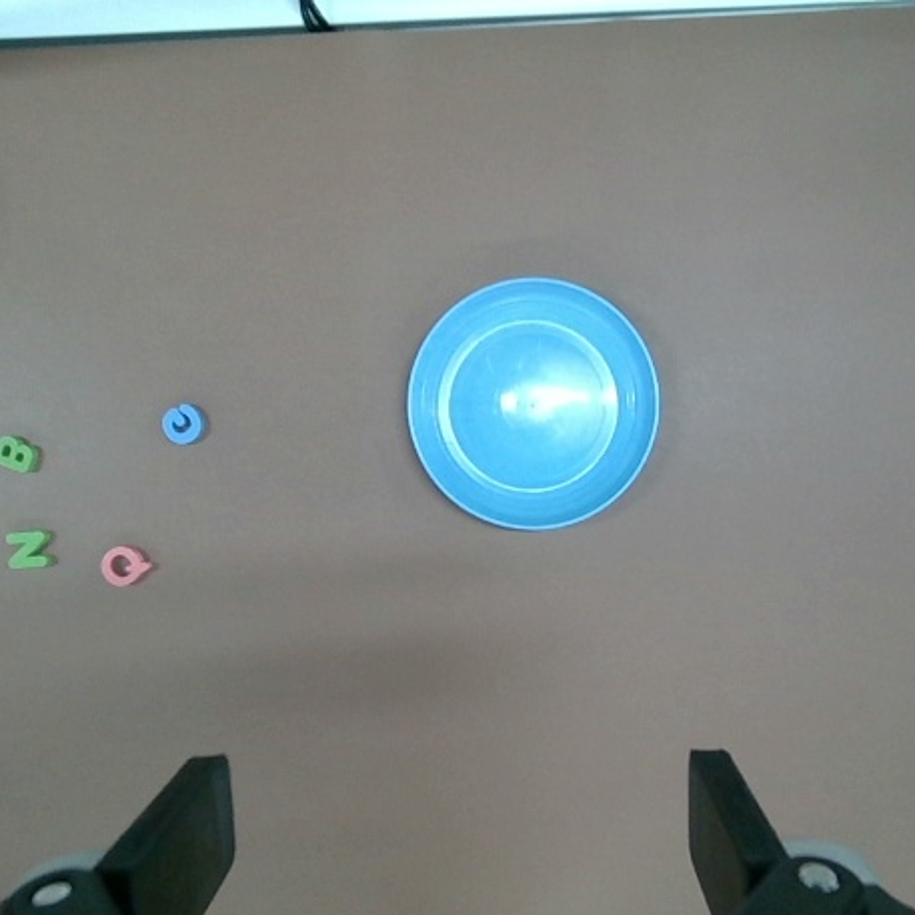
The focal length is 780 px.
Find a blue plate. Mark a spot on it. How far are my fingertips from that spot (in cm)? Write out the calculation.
Where the fingertips would meet: at (460, 765), depth: about 16.4 cm
Blue plate: at (535, 381), depth: about 62.8 cm
Forward = object depth - fingertip depth = 62.8 - 16.4 = 46.4 cm
Right of the fingertips: about 3.0 cm
Down from the fingertips: about -14.2 cm
Straight-line distance = sqrt(forward^2 + right^2 + down^2) = sqrt(46.4^2 + 3.0^2 + (-14.2)^2) = 48.6 cm
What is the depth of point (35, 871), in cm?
64.7
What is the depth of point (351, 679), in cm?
64.2
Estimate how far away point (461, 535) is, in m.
0.639
